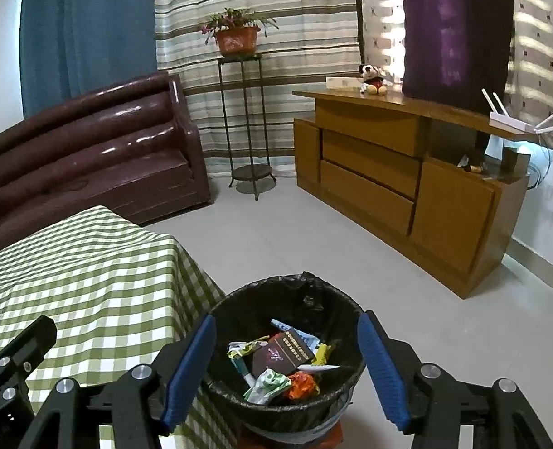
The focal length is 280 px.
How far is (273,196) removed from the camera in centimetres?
183.2

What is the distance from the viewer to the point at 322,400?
229mm

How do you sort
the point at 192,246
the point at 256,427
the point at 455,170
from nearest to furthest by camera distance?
the point at 256,427, the point at 455,170, the point at 192,246

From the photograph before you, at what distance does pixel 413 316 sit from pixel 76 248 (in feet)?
3.356

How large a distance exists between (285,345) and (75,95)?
2354 mm

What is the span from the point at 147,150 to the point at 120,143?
0.224 m

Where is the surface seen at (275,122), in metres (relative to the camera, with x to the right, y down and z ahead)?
(-0.012, -0.730, 1.902)

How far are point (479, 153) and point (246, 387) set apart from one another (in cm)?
126.1

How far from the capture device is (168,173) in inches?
62.73

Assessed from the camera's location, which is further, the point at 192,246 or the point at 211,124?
the point at 211,124

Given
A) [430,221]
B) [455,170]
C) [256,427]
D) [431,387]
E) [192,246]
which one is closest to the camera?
[431,387]

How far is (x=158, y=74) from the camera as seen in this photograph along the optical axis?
71.06 inches

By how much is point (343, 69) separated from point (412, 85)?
601 mm

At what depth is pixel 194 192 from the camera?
1726 millimetres

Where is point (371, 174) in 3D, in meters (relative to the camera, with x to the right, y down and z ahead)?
(0.431, -0.236, 1.221)

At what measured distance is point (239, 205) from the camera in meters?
1.773

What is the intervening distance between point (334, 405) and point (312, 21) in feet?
6.845

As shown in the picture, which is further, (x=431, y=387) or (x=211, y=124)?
(x=211, y=124)

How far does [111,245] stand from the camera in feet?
1.409

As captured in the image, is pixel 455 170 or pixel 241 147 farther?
pixel 241 147

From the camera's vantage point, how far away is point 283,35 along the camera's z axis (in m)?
1.642

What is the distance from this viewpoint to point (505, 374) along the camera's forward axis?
0.582m

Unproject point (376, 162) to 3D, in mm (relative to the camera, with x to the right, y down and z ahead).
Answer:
(439, -281, 1159)
